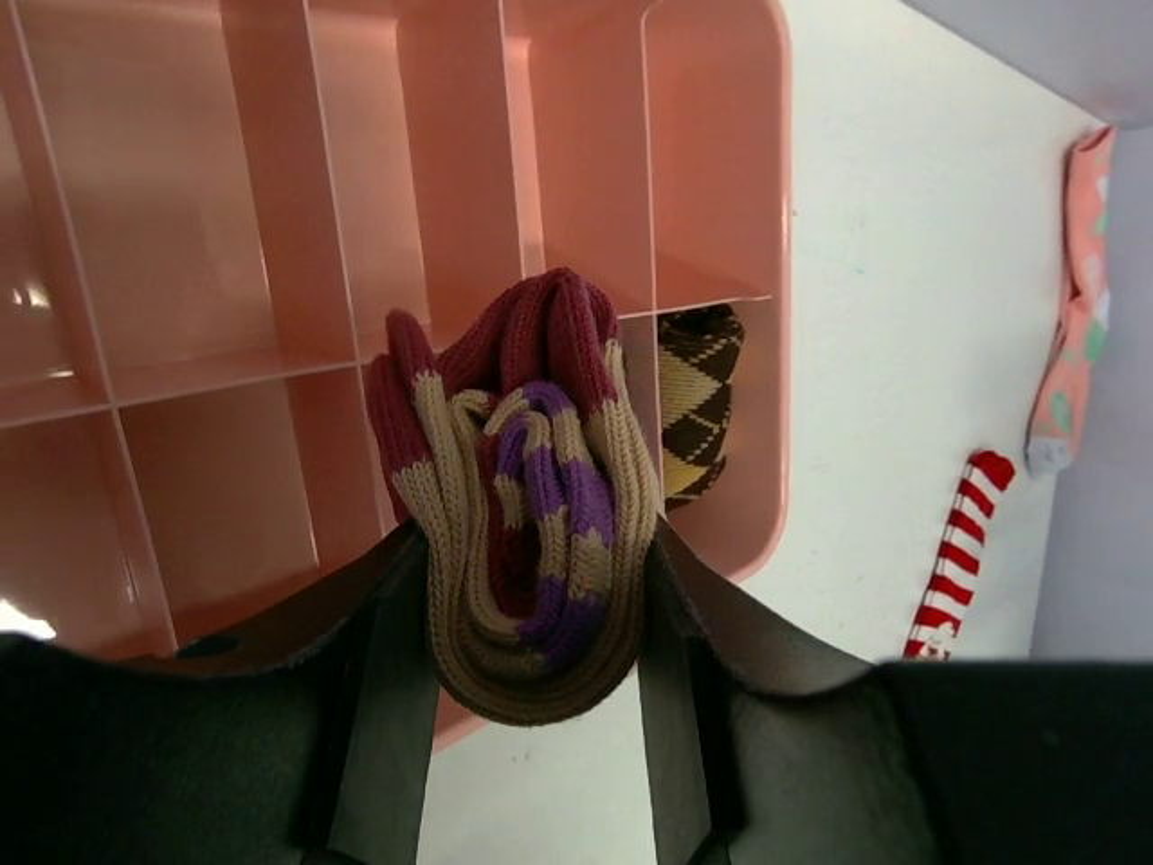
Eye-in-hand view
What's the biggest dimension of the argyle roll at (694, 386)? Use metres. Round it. around 0.08 metres
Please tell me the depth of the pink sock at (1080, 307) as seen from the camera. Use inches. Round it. Maybe 30 inches.
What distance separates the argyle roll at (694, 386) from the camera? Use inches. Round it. 11 inches from the camera.
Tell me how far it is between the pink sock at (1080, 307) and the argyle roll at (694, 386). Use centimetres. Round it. About 72 centimetres.
